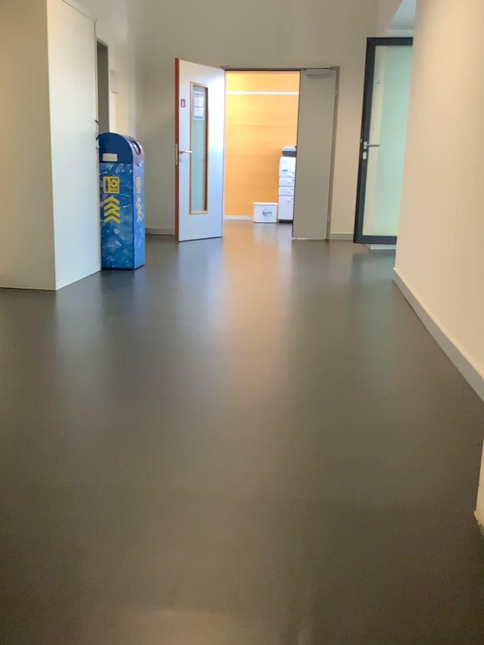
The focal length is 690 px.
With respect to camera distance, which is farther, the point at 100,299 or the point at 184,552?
the point at 100,299

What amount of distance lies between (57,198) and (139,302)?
3.25 ft

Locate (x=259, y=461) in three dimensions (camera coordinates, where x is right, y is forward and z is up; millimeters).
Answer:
(48, 1958, -395)

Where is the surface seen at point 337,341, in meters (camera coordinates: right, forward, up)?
(0.46, 3.33, -0.09)

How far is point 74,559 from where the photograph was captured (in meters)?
1.42

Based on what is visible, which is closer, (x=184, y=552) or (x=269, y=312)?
(x=184, y=552)

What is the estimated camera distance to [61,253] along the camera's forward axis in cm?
471

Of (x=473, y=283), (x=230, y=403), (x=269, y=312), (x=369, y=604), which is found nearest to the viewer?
(x=369, y=604)

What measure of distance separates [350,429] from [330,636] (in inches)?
41.4

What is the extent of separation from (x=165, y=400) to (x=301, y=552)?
107 cm

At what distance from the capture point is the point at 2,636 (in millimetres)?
1178

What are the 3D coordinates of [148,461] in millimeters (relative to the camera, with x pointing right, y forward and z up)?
(-262, 1929, -390)

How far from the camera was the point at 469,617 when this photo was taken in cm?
128

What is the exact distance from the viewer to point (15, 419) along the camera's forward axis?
86.9 inches

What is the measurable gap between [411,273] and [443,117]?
929 millimetres

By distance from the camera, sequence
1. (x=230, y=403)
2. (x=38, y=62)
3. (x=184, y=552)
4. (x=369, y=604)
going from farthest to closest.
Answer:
(x=38, y=62)
(x=230, y=403)
(x=184, y=552)
(x=369, y=604)

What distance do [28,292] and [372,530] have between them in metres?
3.46

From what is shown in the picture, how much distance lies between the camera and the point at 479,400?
8.27ft

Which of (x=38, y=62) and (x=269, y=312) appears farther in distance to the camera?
(x=38, y=62)

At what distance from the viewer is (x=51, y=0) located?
14.4 ft

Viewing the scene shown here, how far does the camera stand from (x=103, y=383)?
261cm

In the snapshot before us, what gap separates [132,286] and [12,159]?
1136mm

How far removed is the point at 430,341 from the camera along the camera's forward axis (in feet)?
11.1
